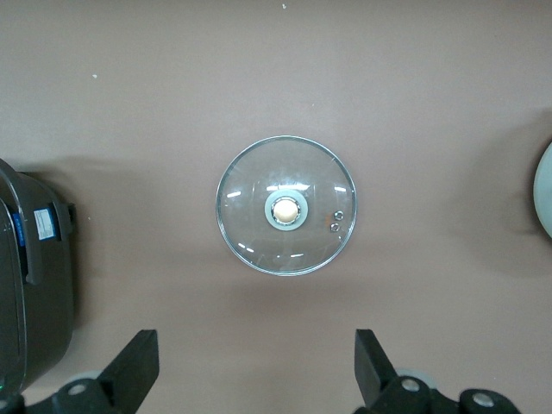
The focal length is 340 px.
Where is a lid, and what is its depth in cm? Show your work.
Position in the image: (286, 194)
Opposite edges: (216, 206), (356, 206)
Apparent size = 356 - 216 = 140 px
Real size: about 23.7 cm
Depth = focal length * real size / apparent size = 340 * 23.7 / 140 = 57.6 cm
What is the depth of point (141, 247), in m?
0.589
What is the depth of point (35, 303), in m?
0.476
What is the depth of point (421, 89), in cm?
53.6
